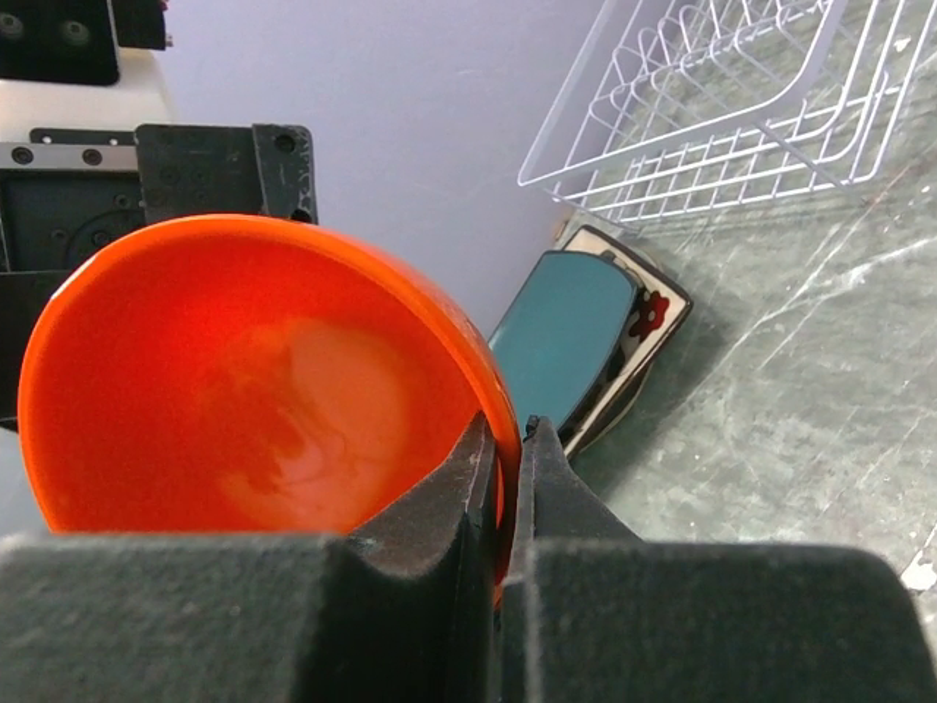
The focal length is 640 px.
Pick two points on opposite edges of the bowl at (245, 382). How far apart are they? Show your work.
True size ≈ 9.9 cm
Edge pixels: (22, 373), (494, 373)
Size in the image = 494 - 22 = 472 px
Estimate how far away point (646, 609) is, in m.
0.031
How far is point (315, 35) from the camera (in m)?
0.637
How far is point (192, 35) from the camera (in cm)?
59.8
